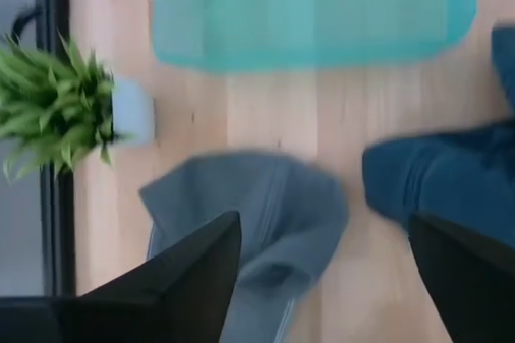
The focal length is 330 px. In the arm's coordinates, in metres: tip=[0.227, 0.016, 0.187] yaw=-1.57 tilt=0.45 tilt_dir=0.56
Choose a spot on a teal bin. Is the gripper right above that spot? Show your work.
Teal bin: at (312, 17)
Spot straight below the gripper: (357, 189)
Error right in the image ≈ -0.040 m
Error up in the image ≈ 0.165 m
Image right, in the arm's axes = (cos(yaw), sin(yaw)) = (cos(-1.57), sin(-1.57)) = (0.001, -1.000)
Image up, in the arm's axes = (-sin(yaw), cos(yaw)) = (1.000, 0.001)
Move = error right × image right + error up × image up = -0.040 × (0.001, -1.000) + 0.165 × (1.000, 0.001) = (0.165, 0.040) m
Target = tip + move = (0.227, 0.016) + (0.165, 0.040) = (0.392, 0.056) m
Length of the move = √(0.165² + 0.040²) = 0.170 m
Lined up (within 0.02 m)? 0.170 ≥ 0.02, so no
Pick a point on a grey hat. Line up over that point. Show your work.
Grey hat: at (258, 226)
Spot straight below the gripper: (357, 189)
Error right in the image ≈ -0.093 m
Error up in the image ≈ -0.036 m
Image right, in the arm's axes = (cos(yaw), sin(yaw)) = (cos(-1.57), sin(-1.57)) = (0.001, -1.000)
Image up, in the arm's axes = (-sin(yaw), cos(yaw)) = (1.000, 0.001)
Move = error right × image right + error up × image up = -0.093 × (0.001, -1.000) + (-0.036) × (1.000, 0.001) = (-0.036, 0.093) m
Target = tip + move = (0.227, 0.016) + (-0.036, 0.093) = (0.191, 0.109) m
Length of the move = √((-0.036)² + 0.093²) = 0.100 m
Lined up before moving (within 0.02 m)? 0.100 ≥ 0.02, so no
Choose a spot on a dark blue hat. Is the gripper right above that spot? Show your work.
Dark blue hat: at (492, 180)
Spot straight below the gripper: (357, 189)
Error right in the image ≈ 0.092 m
Error up in the image ≈ 0.010 m
Image right, in the arm's axes = (cos(yaw), sin(yaw)) = (cos(-1.57), sin(-1.57)) = (0.001, -1.000)
Image up, in the arm's axes = (-sin(yaw), cos(yaw)) = (1.000, 0.001)
Move = error right × image right + error up × image up = 0.092 × (0.001, -1.000) + 0.010 × (1.000, 0.001) = (0.010, -0.092) m
Target = tip + move = (0.227, 0.016) + (0.010, -0.092) = (0.237, -0.076) m
Length of the move = √(0.010² + (-0.092)²) = 0.093 m
Lined up (within 0.02 m)? 0.093 ≥ 0.02, so no
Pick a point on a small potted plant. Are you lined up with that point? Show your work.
Small potted plant: at (50, 105)
Spot straight below the gripper: (357, 189)
Error right in the image ≈ -0.217 m
Error up in the image ≈ 0.067 m
Image right, in the arm's axes = (cos(yaw), sin(yaw)) = (cos(-1.57), sin(-1.57)) = (0.001, -1.000)
Image up, in the arm's axes = (-sin(yaw), cos(yaw)) = (1.000, 0.001)
Move = error right × image right + error up × image up = -0.217 × (0.001, -1.000) + 0.067 × (1.000, 0.001) = (0.067, 0.217) m
Target = tip + move = (0.227, 0.016) + (0.067, 0.217) = (0.294, 0.233) m
Length of the move = √(0.067² + 0.217²) = 0.227 m
Lined up (within 0.02 m)? 0.227 ≥ 0.02, so no
